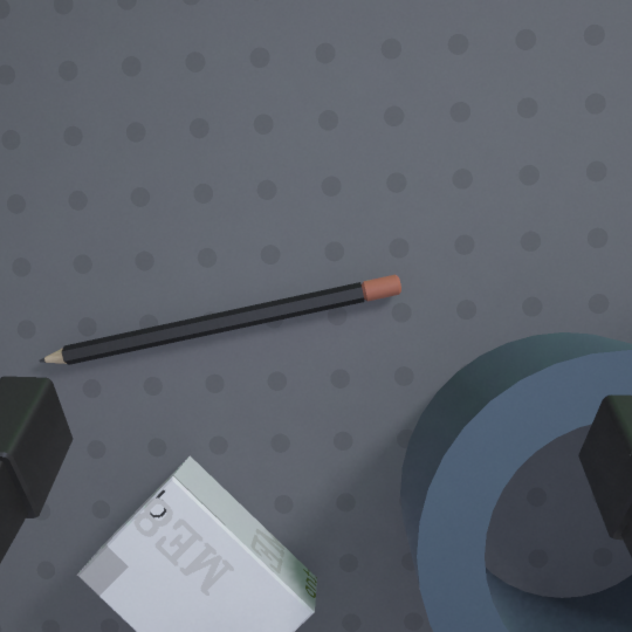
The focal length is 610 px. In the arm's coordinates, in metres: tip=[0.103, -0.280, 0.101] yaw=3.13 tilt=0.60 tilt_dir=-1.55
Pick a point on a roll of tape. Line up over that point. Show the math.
Roll of tape: pixel (505, 432)
Going straight down, the gripper lands at: (332, 352)
Offset right in the picture ~ 0.048 m
Offset up in the picture ~ -0.013 m
Picture right, in the arm's axes = (cos(yaw), sin(yaw)) = (cos(3.13), sin(3.13)) = (-1.000, 0.012)
Picture up, in the arm's axes = (-sin(yaw), cos(yaw)) = (-0.012, -1.000)
Move = offset right * picture right + offset up * picture up = 0.048 * (-1.000, 0.012) + (-0.013) * (-0.012, -1.000) = (-0.048, 0.014) m
Goal = tip + move = (0.103, -0.280) + (-0.048, 0.014) = (0.055, -0.266) m
Distance to move = sqrt((-0.048)**2 + 0.014**2) = 0.050 m
Lined up before the move (within 0.02 m)? 0.050 >= 0.02, so no
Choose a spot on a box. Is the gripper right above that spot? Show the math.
Box: pixel (199, 564)
Going straight down, the gripper lands at: (332, 352)
Offset right in the picture ~ -0.040 m
Offset up in the picture ~ -0.066 m
Picture right, in the arm's axes = (cos(yaw), sin(yaw)) = (cos(3.13), sin(3.13)) = (-1.000, 0.012)
Picture up, in the arm's axes = (-sin(yaw), cos(yaw)) = (-0.012, -1.000)
Move = offset right * picture right + offset up * picture up = -0.040 * (-1.000, 0.012) + (-0.066) * (-0.012, -1.000) = (0.041, 0.066) m
Goal = tip + move = (0.103, -0.280) + (0.041, 0.066) = (0.144, -0.214) m
Distance to move = sqrt(0.041**2 + 0.066**2) = 0.078 m
Lined up (within 0.02 m)? 0.078 >= 0.02, so no
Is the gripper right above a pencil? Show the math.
Pencil: pixel (227, 321)
Going straight down, the gripper lands at: (332, 352)
Offset right in the picture ~ -0.035 m
Offset up in the picture ~ 0.012 m
Picture right, in the arm's axes = (cos(yaw), sin(yaw)) = (cos(3.13), sin(3.13)) = (-1.000, 0.012)
Picture up, in the arm's axes = (-sin(yaw), cos(yaw)) = (-0.012, -1.000)
Move = offset right * picture right + offset up * picture up = -0.035 * (-1.000, 0.012) + 0.012 * (-0.012, -1.000) = (0.035, -0.012) m
Goal = tip + move = (0.103, -0.280) + (0.035, -0.012) = (0.138, -0.292) m
Distance to move = sqrt(0.035**2 + (-0.012)**2) = 0.037 m
Lined up (within 0.02 m)? 0.037 >= 0.02, so no
